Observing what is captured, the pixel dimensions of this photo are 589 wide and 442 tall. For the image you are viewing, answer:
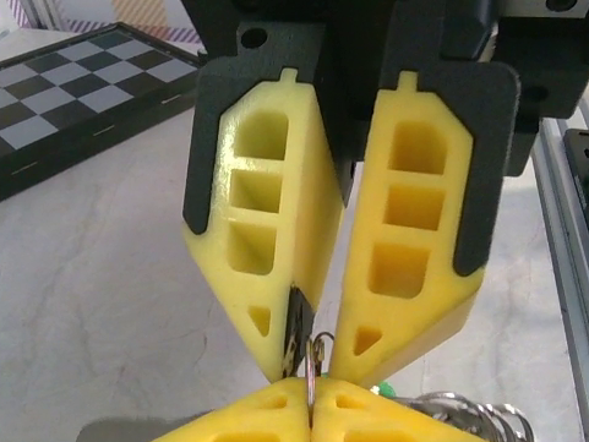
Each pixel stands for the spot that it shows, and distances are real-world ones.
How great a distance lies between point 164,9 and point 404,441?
784mm

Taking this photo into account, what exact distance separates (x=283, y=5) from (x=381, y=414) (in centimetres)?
8.6

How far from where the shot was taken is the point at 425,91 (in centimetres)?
9.1

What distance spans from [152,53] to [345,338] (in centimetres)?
53.7

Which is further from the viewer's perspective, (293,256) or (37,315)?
(37,315)

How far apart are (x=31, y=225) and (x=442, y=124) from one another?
0.403m

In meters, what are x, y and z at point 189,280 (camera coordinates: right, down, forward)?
(-0.078, 0.044, 0.358)

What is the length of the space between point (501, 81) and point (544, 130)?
48.0 cm

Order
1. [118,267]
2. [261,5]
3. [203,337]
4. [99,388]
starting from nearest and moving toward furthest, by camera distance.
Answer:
[261,5] < [99,388] < [203,337] < [118,267]

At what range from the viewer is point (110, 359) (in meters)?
0.312

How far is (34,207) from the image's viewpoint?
42.2 cm

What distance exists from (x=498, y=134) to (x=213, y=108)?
57mm

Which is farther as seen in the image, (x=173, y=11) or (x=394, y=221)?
(x=173, y=11)

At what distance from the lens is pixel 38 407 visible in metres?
0.289

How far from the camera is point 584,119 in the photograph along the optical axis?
0.510 meters

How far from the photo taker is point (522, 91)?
0.117 m

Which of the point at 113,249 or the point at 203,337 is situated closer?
the point at 203,337

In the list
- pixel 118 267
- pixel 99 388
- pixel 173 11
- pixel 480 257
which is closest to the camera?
pixel 480 257

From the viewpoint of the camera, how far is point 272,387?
0.279 feet

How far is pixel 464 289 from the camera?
8.6cm

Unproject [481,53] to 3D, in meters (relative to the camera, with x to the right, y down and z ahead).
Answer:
(0.035, -0.032, 0.090)

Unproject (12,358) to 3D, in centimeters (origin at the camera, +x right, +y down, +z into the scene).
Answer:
(-18.3, 8.9, 31.5)

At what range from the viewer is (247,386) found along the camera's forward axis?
0.972 ft
